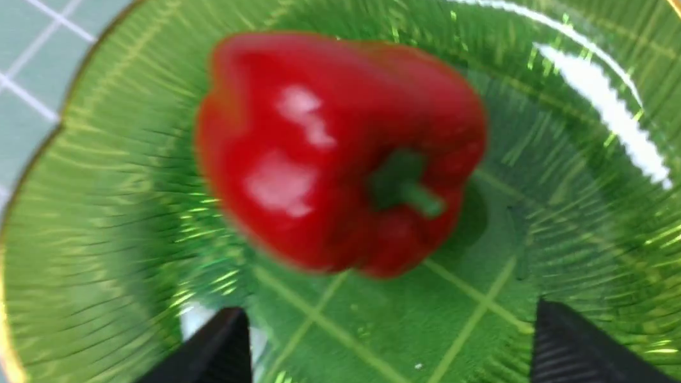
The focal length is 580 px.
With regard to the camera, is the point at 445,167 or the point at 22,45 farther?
the point at 22,45

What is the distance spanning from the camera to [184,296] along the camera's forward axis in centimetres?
20.7

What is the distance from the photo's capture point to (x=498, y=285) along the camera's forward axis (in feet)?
0.644

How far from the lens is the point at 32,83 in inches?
10.40

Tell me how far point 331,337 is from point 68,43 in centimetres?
18.4

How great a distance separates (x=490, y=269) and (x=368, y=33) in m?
0.103

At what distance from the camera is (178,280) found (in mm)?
209

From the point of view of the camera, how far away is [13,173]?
0.812ft

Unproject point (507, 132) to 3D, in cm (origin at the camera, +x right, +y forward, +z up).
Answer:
(6.3, 21.7, 2.2)

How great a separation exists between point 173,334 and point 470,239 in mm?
107

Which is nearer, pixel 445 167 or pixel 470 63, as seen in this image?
pixel 445 167

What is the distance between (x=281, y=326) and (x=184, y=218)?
5.3 cm

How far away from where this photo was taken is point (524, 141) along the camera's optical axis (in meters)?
0.214

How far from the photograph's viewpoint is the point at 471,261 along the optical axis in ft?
0.658

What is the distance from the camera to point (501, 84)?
223 millimetres

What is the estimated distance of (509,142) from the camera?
215 millimetres

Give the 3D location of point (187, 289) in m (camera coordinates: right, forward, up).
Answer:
(-0.054, 0.209, -0.035)

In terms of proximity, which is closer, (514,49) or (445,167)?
(445,167)

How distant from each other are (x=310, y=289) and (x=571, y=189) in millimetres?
99

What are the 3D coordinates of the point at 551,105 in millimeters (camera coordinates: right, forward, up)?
(78, 214, 32)
